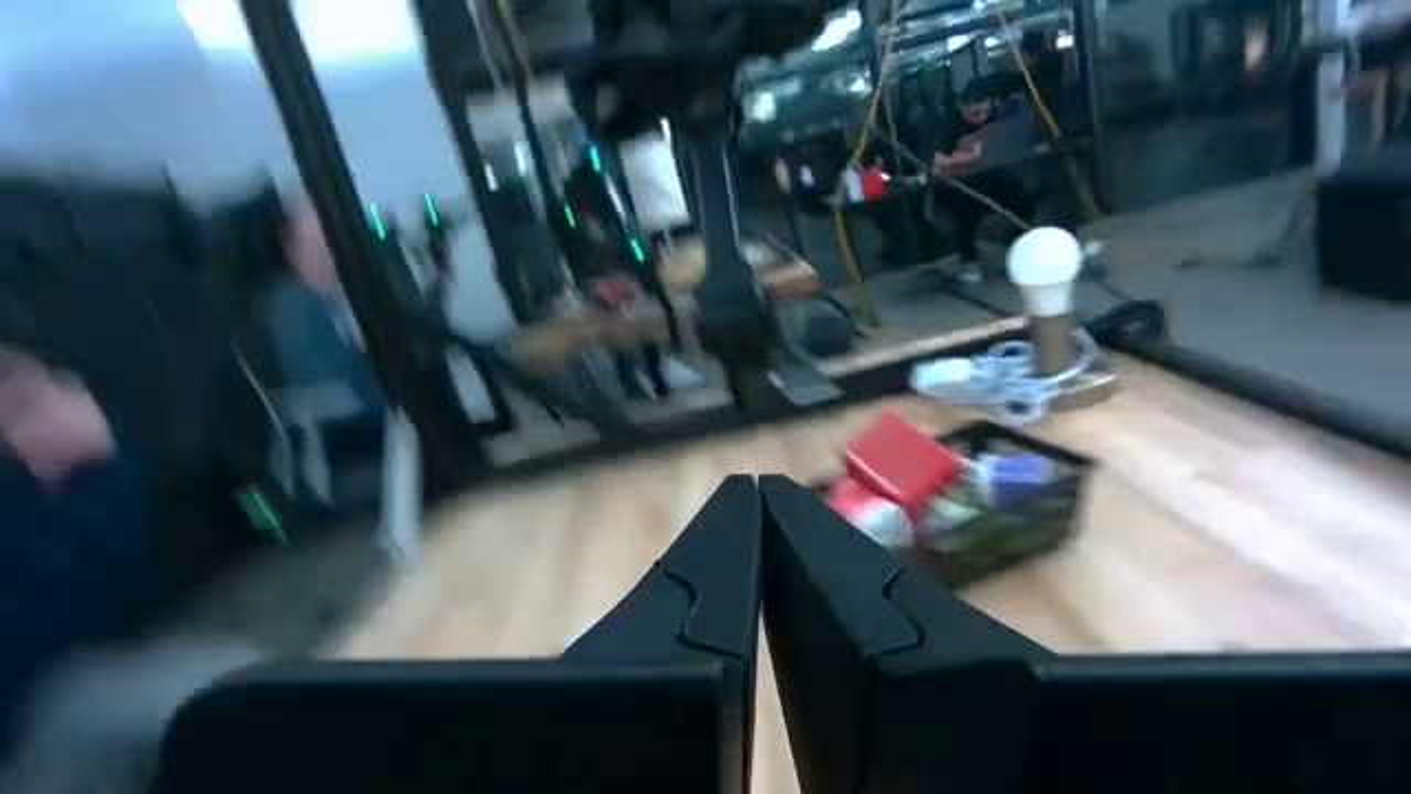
**Question:** Teleop here, how wide is the red block located at (905,464) so I can set the jaws? In cm, please. Answer in a sentence.
**Answer:** In reality, the red block located at (905,464) is 5.9 centimeters wide.

**Question:** Estimate depth: the red block located at (905,464). In cm, please. Answer in a sentence.
**Answer:** The estimated depth of the red block located at (905,464) from the camera is 42.4 centimeters.

